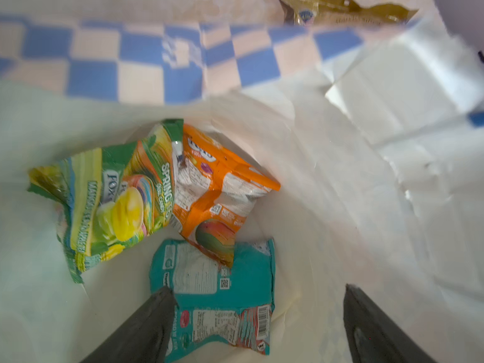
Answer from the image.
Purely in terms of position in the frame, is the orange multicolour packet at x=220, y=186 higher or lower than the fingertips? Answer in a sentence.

The orange multicolour packet at x=220, y=186 is higher in the frame.

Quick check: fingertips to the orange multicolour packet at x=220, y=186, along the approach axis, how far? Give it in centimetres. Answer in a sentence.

Ignoring sideways offset, the orange multicolour packet at x=220, y=186 is ahead of the fingertips along the gripper's axis by 16.3 centimetres.

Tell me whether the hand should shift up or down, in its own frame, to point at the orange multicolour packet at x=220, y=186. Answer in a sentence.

In the tool frame, pointing straight at the orange multicolour packet at x=220, y=186 requires the gripper to move down.

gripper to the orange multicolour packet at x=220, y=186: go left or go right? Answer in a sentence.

The orange multicolour packet at x=220, y=186 lies to the gripper's left.

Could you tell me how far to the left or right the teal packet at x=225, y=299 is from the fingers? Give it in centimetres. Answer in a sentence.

The sideways correction needed to align the end effector with the teal packet at x=225, y=299 is 3.8 centimetres to the left.

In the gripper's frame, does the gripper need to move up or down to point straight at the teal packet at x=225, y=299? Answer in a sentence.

In the end effector's frame, pointing straight at the teal packet at x=225, y=299 requires the gripper to move down.

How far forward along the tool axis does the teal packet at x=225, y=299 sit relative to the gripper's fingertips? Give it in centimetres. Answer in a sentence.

The along-axis distance from the fingertips to the teal packet at x=225, y=299 works out to 10.9 centimetres.

